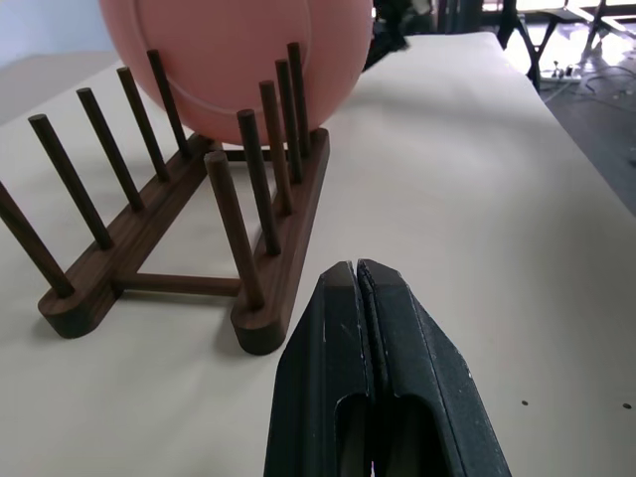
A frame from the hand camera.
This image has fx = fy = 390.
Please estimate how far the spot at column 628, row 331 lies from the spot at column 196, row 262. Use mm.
227mm
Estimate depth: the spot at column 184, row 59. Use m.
0.280m
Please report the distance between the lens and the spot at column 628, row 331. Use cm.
17.6cm
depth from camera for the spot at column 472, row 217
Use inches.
9.9in
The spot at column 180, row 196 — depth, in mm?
291mm
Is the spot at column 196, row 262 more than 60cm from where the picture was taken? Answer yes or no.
no
